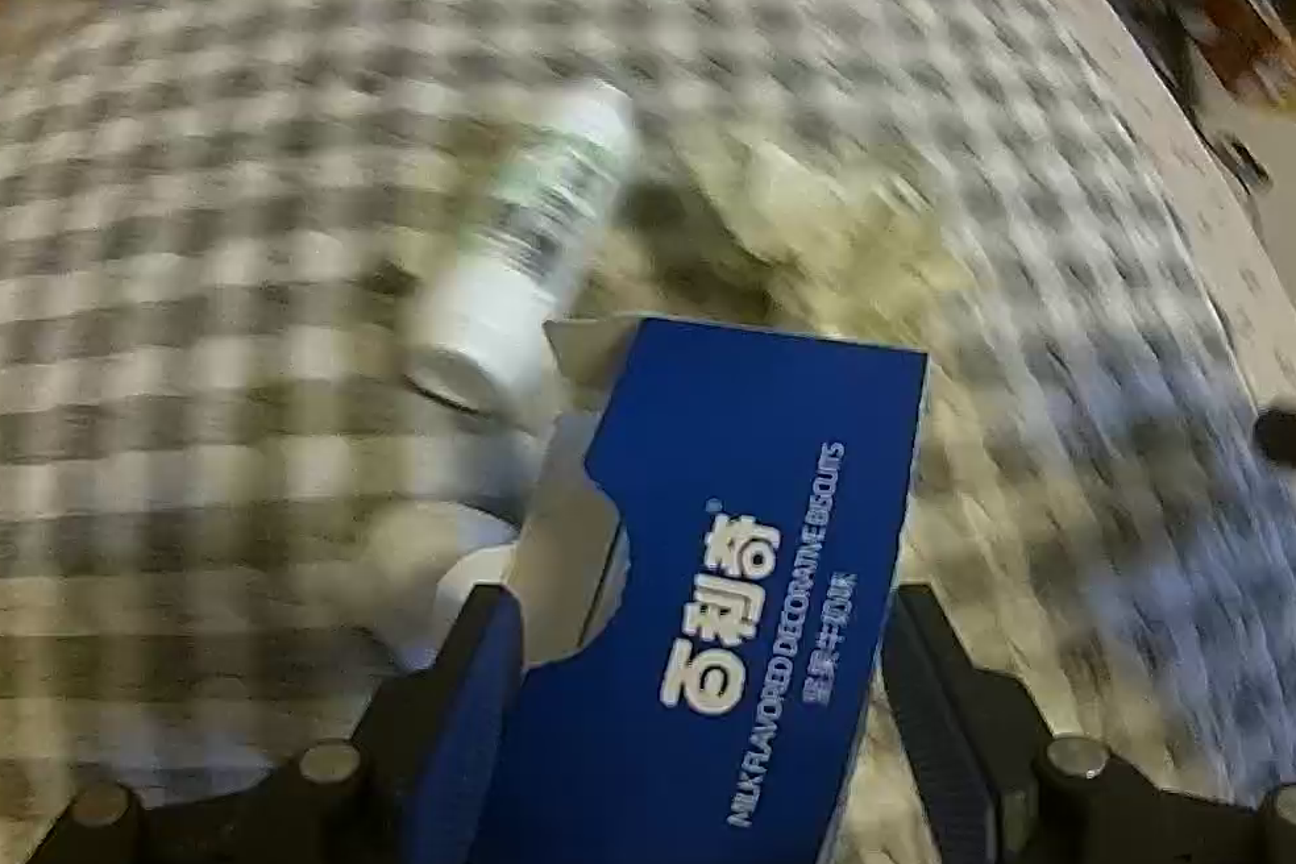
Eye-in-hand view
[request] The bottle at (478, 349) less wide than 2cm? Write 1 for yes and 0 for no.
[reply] 0
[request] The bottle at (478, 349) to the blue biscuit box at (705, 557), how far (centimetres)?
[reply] 9.8cm
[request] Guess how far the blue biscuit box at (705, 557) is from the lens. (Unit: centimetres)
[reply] 11.1cm
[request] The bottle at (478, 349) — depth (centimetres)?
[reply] 18.6cm
